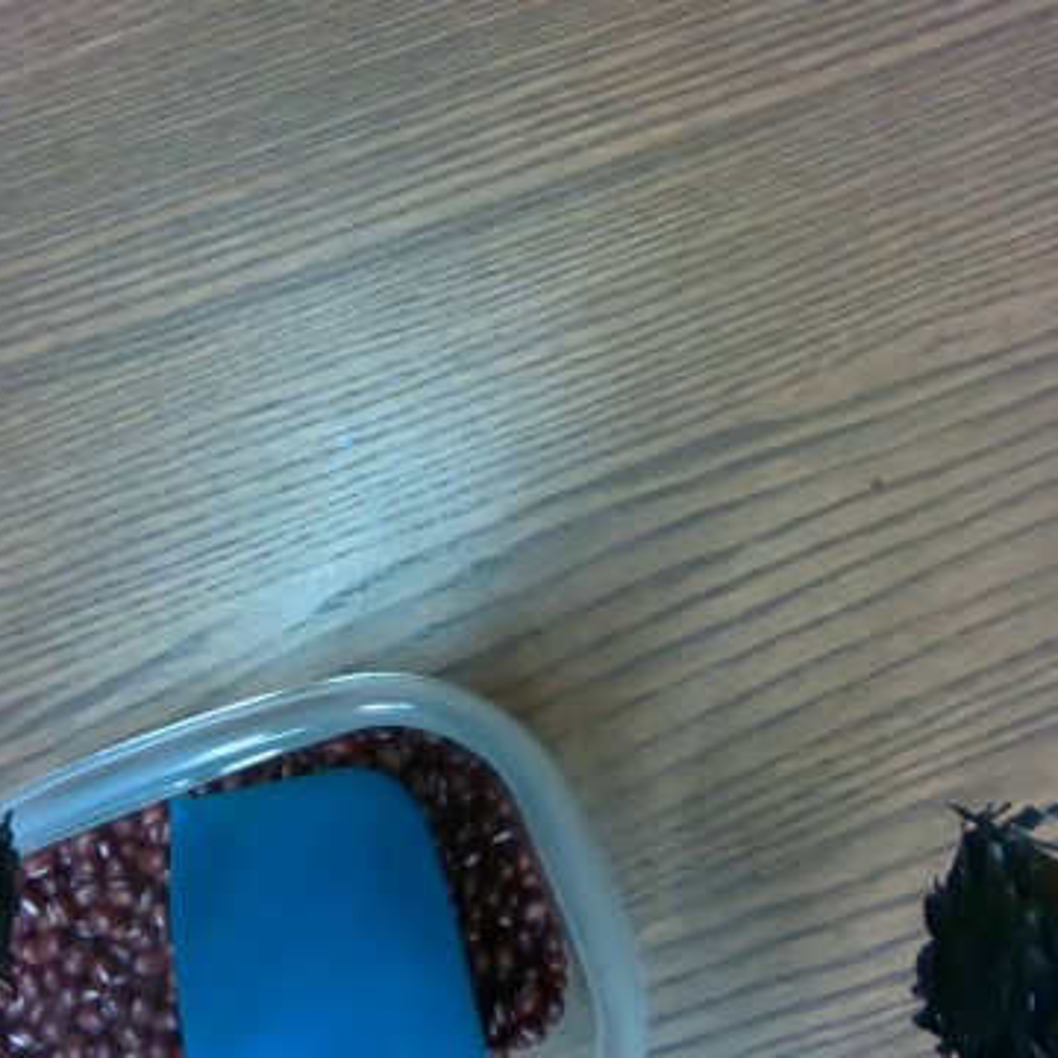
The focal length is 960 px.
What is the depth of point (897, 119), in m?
0.281
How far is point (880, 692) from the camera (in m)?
0.270
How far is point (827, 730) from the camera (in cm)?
26.8
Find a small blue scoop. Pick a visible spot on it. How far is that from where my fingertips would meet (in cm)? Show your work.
Where the fingertips would meet: at (483, 874), depth ~ 9.5 cm
Small blue scoop: at (321, 959), depth ~ 16.0 cm
Ahead = object depth - fingertip depth = 16.0 - 9.5 = 6.5 cm
Right of the fingertips ~ -2.7 cm
Down from the fingertips ~ 3.9 cm
Distance = sqrt(ahead**2 + right**2 + down**2) = sqrt(6.5**2 + (-2.7)**2 + 3.9**2) = 8.0 cm
